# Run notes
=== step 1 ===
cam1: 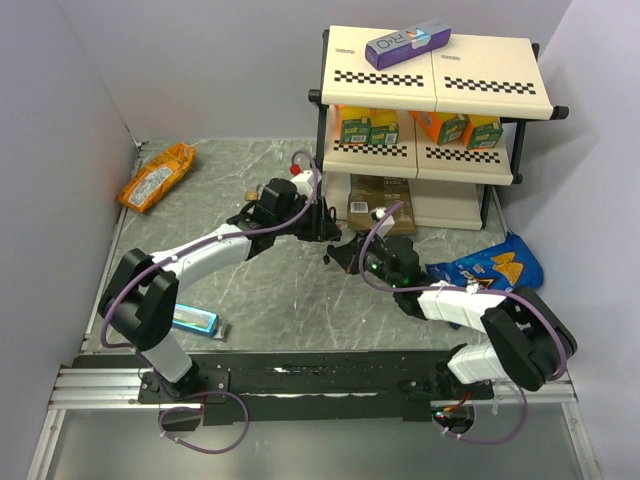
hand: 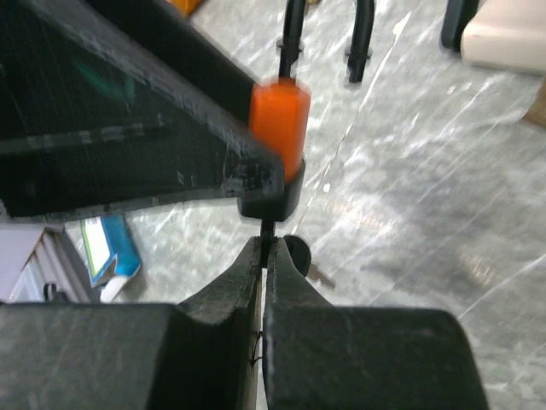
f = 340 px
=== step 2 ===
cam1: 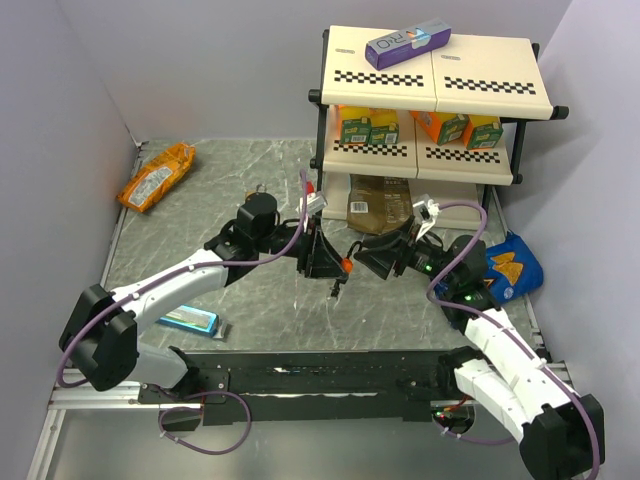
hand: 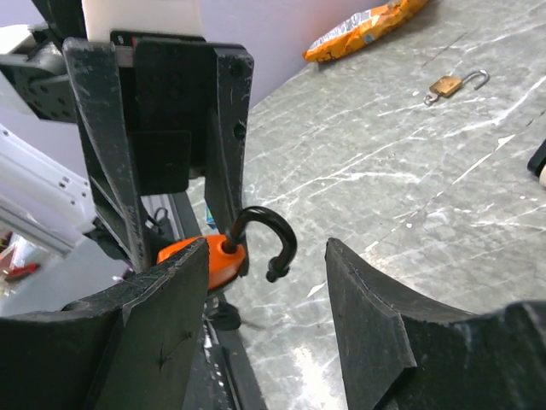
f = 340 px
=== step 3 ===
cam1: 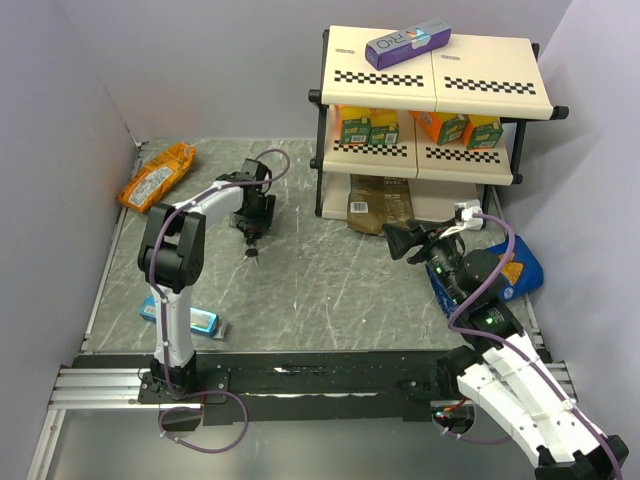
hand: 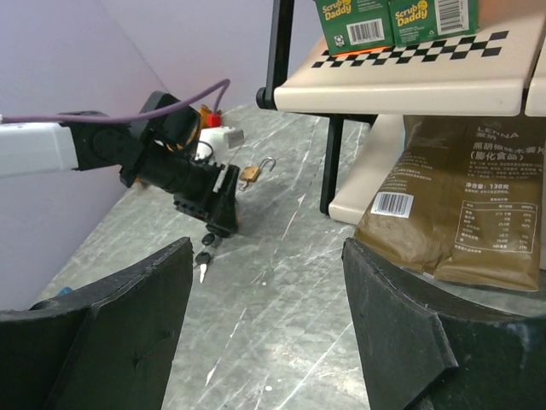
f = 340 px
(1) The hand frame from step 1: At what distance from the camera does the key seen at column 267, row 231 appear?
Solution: About 13.9 cm
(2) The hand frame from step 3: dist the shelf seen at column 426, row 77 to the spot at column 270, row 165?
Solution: About 42.0 cm
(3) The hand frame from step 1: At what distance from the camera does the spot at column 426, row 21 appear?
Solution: About 28.6 cm
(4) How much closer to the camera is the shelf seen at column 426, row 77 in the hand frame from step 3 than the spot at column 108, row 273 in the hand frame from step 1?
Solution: 11.7 cm
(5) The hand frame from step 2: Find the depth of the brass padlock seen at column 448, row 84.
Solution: About 51.3 cm
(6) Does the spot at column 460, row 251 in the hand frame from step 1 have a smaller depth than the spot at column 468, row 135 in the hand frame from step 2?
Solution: Yep
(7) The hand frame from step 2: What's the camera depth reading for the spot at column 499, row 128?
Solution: About 43.0 cm
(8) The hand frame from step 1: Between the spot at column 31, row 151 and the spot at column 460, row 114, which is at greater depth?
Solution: The spot at column 460, row 114
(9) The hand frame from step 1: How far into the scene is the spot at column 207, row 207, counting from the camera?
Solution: About 38.1 cm
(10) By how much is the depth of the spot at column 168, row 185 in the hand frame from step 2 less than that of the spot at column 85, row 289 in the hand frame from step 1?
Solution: 27.3 cm
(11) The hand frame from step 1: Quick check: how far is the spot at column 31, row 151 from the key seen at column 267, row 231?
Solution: About 8.4 cm
